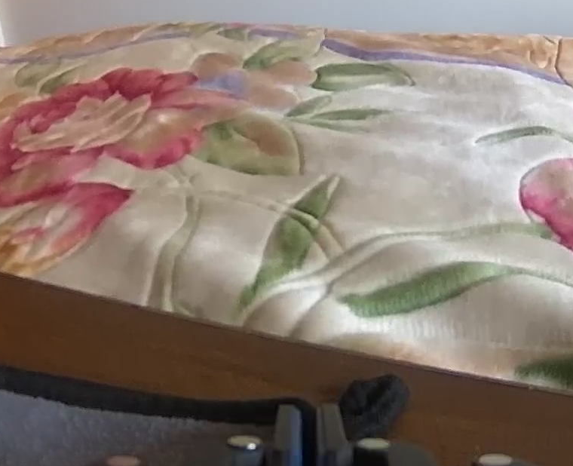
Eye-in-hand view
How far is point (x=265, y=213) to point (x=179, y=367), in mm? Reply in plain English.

The Euclidean distance from point (x=265, y=213) to point (x=179, y=367) measures 145 mm.

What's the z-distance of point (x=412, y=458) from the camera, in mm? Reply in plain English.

The camera sees point (x=412, y=458) at a depth of 87 mm.

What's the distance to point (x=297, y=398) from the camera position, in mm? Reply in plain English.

Relative to the camera, point (x=297, y=398) sits at a depth of 192 mm.

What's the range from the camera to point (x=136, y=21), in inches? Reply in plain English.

The distance from the camera to point (x=136, y=21) is 58.7 in.

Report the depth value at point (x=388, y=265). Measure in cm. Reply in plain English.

The distance from the camera to point (x=388, y=265) is 27.8 cm.

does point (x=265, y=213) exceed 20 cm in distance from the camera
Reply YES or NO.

YES

